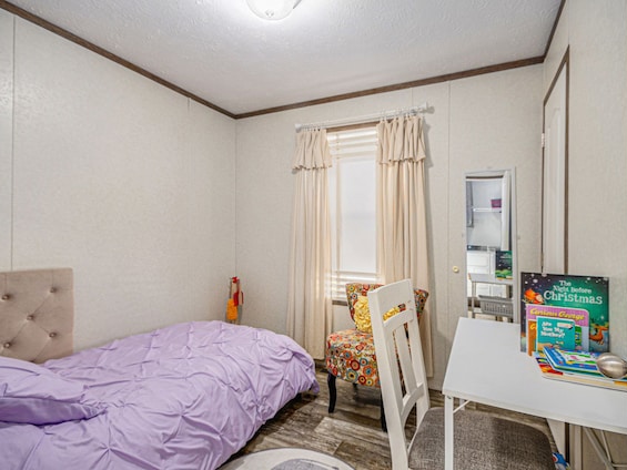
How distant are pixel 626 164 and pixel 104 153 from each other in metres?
2.95

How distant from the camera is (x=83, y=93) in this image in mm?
2360

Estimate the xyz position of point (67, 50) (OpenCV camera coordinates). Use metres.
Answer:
(-1.66, -1.25, 2.27)

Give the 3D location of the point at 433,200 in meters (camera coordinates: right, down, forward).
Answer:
(1.02, -0.30, 2.81)

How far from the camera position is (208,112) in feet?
11.2

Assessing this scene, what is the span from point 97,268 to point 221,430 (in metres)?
1.50

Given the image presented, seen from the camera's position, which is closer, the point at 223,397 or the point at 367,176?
the point at 223,397

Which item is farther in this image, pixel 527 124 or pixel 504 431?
pixel 527 124

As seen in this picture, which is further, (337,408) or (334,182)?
(334,182)

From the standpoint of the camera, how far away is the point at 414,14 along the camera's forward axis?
2028 millimetres

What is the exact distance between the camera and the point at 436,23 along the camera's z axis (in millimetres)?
2118

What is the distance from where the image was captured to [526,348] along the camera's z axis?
136 centimetres

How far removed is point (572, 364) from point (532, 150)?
194 cm

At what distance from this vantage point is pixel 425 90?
2.84 m

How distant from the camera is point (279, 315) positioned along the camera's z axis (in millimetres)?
3525

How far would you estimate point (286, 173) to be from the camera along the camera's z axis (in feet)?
11.4

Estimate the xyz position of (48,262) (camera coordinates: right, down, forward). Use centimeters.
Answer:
(-171, 17, 217)

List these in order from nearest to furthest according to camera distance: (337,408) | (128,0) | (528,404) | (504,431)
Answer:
(528,404) → (504,431) → (128,0) → (337,408)

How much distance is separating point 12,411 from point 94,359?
0.91m

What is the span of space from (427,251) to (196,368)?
6.41 feet

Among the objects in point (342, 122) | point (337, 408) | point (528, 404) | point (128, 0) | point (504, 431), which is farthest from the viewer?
point (342, 122)

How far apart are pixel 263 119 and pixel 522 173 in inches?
99.6

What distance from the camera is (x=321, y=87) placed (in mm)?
3036
